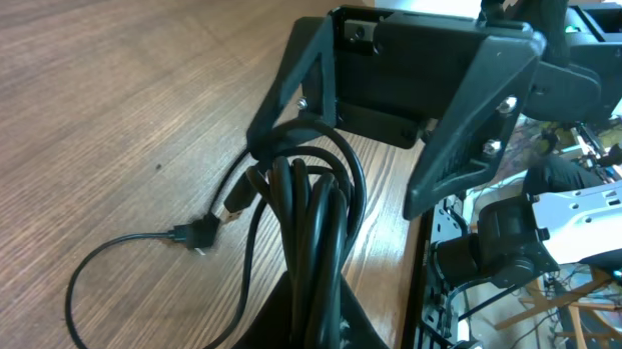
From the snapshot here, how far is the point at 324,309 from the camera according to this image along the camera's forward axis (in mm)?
67

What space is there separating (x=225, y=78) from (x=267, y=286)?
9.78 inches

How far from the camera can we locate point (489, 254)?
0.366 m

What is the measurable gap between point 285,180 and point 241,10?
18.32 inches

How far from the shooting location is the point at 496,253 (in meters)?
0.358

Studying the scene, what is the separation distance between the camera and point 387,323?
384 mm

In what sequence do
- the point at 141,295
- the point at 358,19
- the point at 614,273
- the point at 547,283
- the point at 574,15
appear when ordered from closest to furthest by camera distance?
the point at 358,19, the point at 574,15, the point at 141,295, the point at 614,273, the point at 547,283

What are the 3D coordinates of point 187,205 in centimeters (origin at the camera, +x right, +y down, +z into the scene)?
(-11.4, 2.9, 30.1)

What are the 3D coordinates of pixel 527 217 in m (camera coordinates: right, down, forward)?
(0.237, 0.047, 0.350)

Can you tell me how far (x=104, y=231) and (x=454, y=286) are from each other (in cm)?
40.8

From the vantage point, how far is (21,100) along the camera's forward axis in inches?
10.21

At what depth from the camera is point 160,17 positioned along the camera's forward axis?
0.379 metres

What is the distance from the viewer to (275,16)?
1.703 feet

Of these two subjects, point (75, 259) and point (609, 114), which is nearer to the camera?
point (609, 114)

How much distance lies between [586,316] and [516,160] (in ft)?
3.628

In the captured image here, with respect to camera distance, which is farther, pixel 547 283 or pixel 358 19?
pixel 547 283

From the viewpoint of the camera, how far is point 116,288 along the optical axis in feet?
0.797

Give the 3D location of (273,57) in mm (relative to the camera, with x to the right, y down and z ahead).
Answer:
(-53, -170, 470)

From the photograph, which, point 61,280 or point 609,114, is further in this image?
point 61,280

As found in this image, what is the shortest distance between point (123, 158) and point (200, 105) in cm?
10.5

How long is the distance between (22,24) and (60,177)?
149 millimetres

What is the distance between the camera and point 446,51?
0.144m

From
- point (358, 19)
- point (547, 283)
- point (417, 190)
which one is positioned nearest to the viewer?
point (417, 190)
